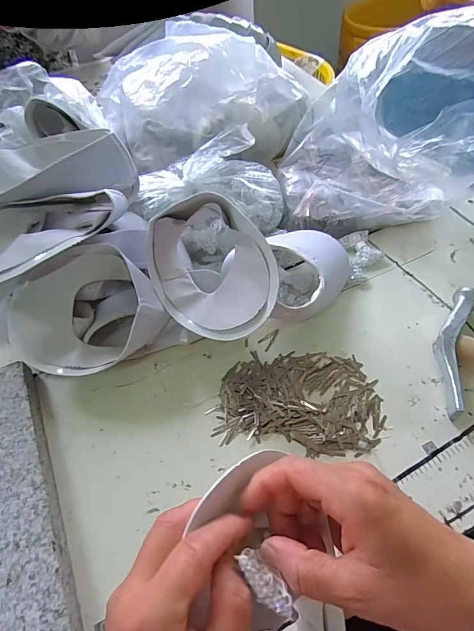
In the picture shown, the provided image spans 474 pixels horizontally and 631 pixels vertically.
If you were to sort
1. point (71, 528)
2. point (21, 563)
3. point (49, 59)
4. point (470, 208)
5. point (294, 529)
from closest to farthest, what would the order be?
1. point (294, 529)
2. point (21, 563)
3. point (71, 528)
4. point (470, 208)
5. point (49, 59)

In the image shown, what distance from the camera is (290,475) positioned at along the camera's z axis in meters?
0.219

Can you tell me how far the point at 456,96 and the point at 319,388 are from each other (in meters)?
0.408

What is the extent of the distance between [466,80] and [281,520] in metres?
0.528

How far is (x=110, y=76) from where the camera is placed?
60.6 cm

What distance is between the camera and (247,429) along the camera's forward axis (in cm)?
36.4

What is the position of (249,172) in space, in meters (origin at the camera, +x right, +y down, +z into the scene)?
(0.016, -0.188, 0.503)

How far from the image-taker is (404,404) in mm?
366

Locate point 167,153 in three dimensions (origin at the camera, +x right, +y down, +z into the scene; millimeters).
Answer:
(-97, -227, 537)

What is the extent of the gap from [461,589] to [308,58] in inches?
53.78

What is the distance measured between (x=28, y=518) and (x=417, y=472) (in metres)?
0.327

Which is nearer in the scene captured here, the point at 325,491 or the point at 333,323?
the point at 325,491

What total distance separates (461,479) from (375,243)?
0.284 meters

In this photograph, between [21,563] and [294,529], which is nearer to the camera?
[294,529]

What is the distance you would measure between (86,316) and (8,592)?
23.9 centimetres

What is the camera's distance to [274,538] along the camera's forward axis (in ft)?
0.721

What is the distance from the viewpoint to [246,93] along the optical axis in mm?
535

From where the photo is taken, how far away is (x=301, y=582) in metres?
0.199

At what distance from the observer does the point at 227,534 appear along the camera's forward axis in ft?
0.703

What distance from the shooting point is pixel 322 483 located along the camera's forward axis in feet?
0.675

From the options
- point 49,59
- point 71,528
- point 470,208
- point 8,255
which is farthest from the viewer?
point 49,59

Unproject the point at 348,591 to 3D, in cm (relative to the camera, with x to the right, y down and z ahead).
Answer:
(5.6, 13.7, 19.1)
